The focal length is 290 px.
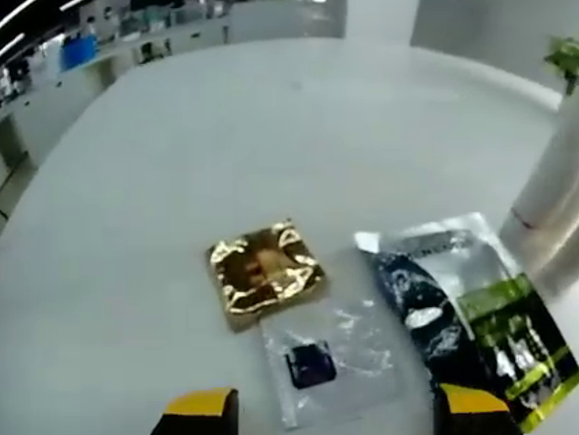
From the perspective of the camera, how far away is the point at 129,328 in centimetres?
14.8

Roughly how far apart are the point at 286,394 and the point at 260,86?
433mm

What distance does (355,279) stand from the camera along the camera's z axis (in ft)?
0.547

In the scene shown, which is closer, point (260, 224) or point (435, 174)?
point (260, 224)

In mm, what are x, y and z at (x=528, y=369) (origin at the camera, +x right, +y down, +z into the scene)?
(139, 83, 107)

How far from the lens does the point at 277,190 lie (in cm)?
23.0

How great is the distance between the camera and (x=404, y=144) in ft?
0.945

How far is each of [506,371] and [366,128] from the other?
0.911 ft

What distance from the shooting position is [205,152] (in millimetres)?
282

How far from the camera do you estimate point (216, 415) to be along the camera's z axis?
0.076 metres

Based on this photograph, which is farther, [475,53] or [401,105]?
[475,53]

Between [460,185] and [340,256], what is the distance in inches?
5.92

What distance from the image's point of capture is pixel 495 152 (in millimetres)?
295

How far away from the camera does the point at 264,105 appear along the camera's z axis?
367 mm

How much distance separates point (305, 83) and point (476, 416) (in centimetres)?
47.1

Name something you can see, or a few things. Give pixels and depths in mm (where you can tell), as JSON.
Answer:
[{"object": "silver pouch", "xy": [441, 241], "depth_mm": 183}, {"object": "shiny gold packet", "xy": [261, 271], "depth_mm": 173}, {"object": "white bench", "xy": [271, 151], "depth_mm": 275}, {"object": "clear packet", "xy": [330, 356]}]

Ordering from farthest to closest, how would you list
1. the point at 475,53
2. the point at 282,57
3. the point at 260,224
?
the point at 475,53 → the point at 282,57 → the point at 260,224

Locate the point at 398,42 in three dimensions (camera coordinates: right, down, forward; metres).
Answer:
(0.961, -1.743, 2.276)
